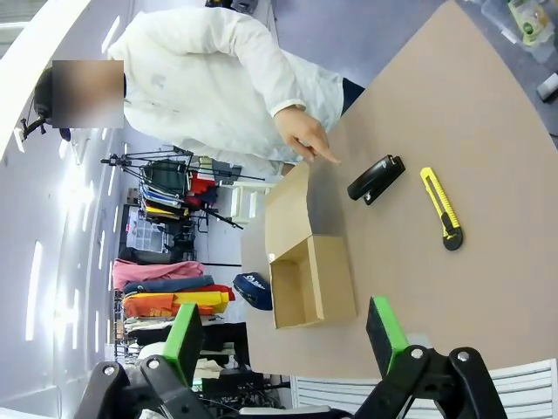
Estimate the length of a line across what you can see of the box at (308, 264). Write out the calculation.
True size ≈ 40.9 cm
Opposite edges: (297, 166), (316, 322)
Size in the image = √((316 − 297)² + (322 − 166)²) = 157 px
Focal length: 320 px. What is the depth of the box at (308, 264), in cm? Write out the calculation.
Depth = focal length × true size / size in the image = 320 × 40.9 / 157 = 83.4 cm
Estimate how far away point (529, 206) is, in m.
0.32
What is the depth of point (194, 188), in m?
4.48
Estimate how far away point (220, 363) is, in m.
2.09
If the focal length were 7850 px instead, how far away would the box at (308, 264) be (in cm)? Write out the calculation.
Depth = focal length × true size / size in the image = 7850 × 40.9 / 157 = 2045.0 cm
